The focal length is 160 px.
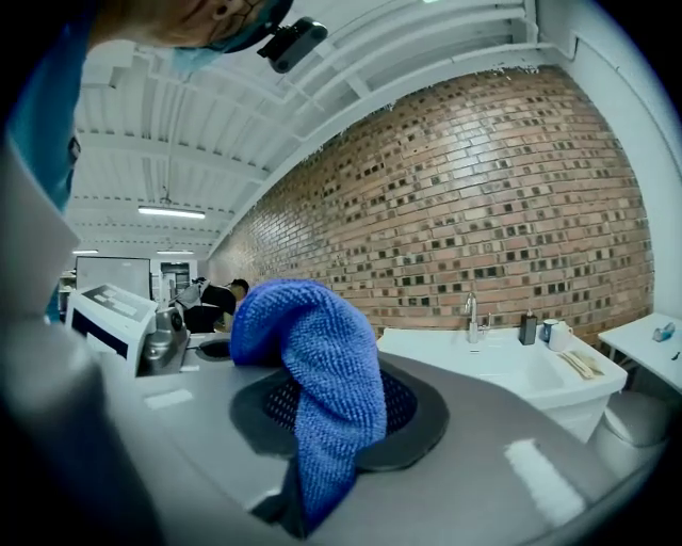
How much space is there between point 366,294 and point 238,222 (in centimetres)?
303.7

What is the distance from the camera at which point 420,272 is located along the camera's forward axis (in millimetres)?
861

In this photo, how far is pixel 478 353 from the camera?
0.514 m

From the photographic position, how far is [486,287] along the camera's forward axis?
0.646 meters

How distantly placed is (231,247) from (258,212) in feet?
4.893

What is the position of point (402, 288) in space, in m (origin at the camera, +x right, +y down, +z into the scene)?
(0.355, 0.104, 0.928)

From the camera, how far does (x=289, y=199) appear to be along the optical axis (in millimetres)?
1647

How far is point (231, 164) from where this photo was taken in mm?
1690

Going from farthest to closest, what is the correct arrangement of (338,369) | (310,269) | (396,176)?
1. (310,269)
2. (396,176)
3. (338,369)

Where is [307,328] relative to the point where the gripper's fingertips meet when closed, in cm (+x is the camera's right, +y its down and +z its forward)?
(-0.6, -3.2, -5.0)

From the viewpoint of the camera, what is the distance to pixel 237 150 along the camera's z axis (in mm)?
1512

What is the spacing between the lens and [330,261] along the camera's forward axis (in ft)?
4.182

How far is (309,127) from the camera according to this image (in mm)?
1300

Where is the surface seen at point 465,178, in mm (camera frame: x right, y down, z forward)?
(661, -502, 675)

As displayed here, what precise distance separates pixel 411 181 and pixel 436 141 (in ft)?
1.036

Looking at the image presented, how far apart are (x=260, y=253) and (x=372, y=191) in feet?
5.692

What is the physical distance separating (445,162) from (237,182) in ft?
9.053

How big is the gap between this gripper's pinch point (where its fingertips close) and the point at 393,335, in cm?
90.2

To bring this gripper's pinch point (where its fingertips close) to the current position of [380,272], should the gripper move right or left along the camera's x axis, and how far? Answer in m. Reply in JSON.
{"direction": "right", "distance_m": 0.249}

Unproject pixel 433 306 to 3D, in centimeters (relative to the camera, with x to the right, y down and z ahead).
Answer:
(50.1, 19.7, 81.7)

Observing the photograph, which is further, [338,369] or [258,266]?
[258,266]

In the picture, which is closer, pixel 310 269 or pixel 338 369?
pixel 338 369

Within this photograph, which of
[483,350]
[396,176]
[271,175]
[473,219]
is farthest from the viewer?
[271,175]

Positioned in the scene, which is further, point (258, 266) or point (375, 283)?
point (258, 266)

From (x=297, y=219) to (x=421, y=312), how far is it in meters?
1.369

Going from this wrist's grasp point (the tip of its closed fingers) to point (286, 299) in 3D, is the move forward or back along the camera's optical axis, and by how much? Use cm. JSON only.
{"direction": "back", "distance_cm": 4.9}

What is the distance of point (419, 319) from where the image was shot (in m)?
0.864
